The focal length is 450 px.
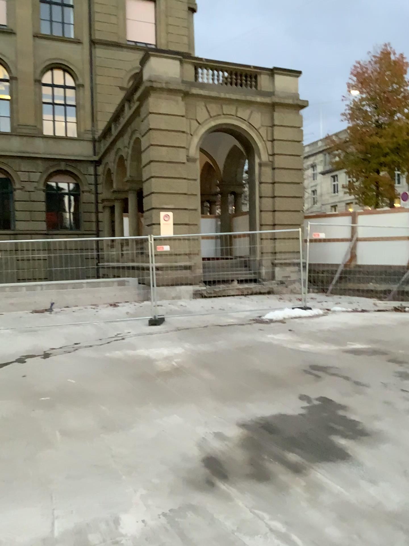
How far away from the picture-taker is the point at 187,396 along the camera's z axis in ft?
15.7

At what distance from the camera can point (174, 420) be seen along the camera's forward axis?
4.13 meters

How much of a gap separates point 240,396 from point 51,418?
6.17ft

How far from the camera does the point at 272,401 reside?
4.54m

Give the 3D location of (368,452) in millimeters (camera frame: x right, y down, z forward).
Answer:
(1213, 1360, 3330)

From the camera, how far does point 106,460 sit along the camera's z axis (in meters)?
3.38

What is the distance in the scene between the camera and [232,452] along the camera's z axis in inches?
135

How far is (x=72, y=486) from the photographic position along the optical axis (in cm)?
302

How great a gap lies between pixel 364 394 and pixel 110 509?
2881mm

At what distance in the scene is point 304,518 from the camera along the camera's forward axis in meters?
2.56

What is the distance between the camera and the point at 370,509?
2.61 m

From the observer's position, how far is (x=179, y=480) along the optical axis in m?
3.04

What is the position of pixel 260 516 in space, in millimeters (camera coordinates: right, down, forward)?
(323, 1429, 2600)

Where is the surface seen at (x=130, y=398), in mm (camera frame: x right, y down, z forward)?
(-776, 1387, 4770)
